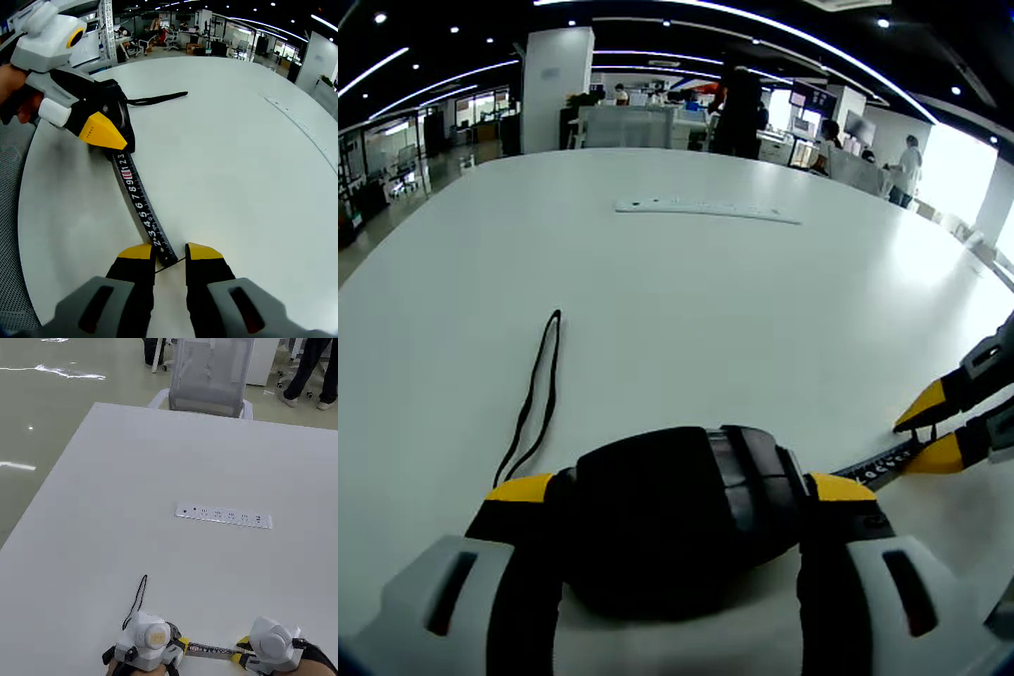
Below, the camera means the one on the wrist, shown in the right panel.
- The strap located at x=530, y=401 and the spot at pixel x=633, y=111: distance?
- 1.617 m
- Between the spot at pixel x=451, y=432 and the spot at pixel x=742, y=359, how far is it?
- 0.200 m
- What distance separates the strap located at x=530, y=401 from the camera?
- 0.157 m
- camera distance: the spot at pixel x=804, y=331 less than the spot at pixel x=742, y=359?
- No
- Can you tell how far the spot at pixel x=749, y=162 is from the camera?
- 0.825 m
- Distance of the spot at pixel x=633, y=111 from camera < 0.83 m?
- No
